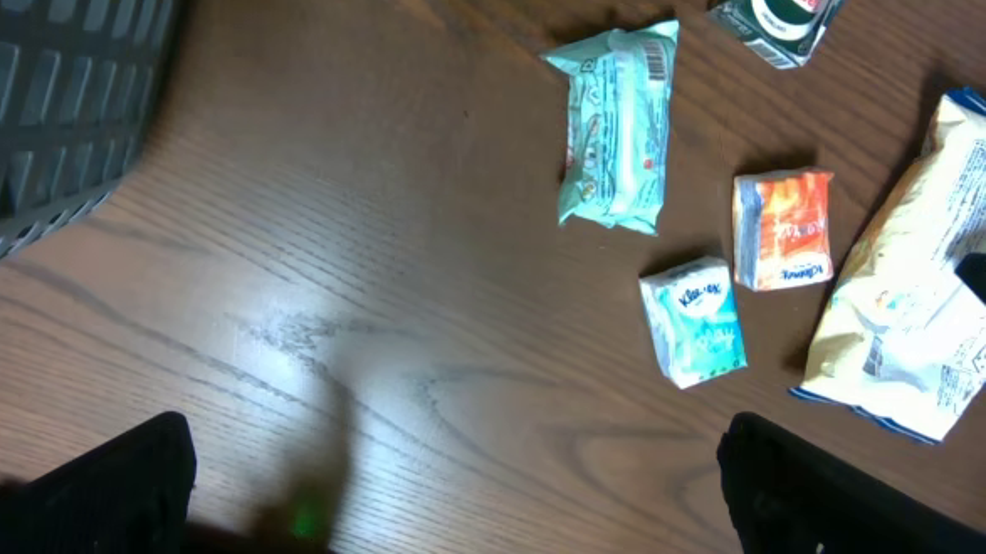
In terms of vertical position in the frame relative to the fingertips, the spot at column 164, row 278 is further up.
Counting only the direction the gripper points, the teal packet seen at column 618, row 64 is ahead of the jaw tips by 24 centimetres.
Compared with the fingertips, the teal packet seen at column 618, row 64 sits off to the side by 9 centimetres right.
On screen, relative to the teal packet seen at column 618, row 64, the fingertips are lower.
